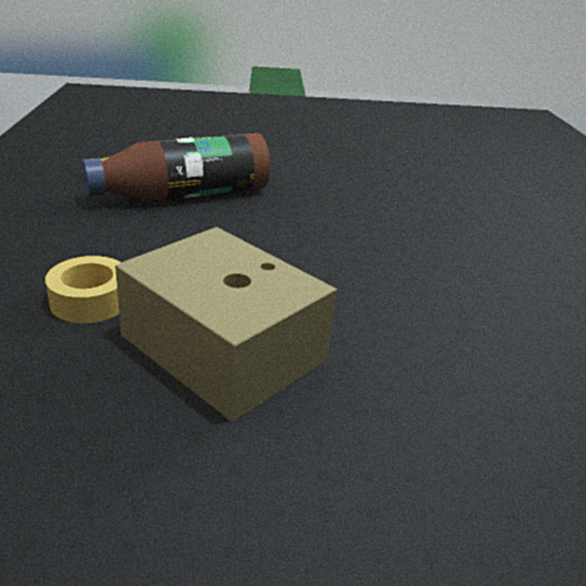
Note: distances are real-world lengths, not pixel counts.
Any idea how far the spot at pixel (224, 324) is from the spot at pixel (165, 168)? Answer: 243 millimetres.
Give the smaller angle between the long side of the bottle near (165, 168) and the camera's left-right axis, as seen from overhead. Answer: 26 degrees.
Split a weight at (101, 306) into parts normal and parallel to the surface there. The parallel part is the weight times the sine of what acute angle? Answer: 90 degrees.
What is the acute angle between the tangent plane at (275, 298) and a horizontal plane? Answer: 0 degrees.
